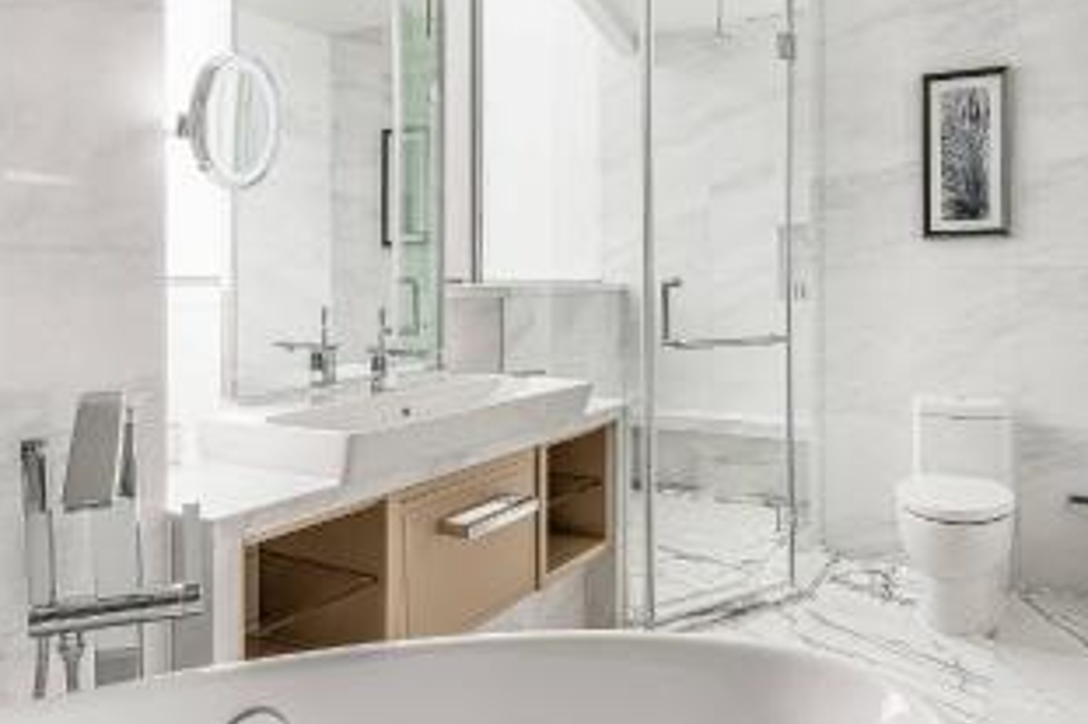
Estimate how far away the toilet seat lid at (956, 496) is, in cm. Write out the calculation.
Opposite edges: (896, 499), (1015, 499)
Real size ~ 37.5 cm
Apparent size = 1015 - 896 = 119 px
Focal length ~ 940 px
Distance = focal length * real size / apparent size = 940 * 37.5 / 119 = 296.2 cm
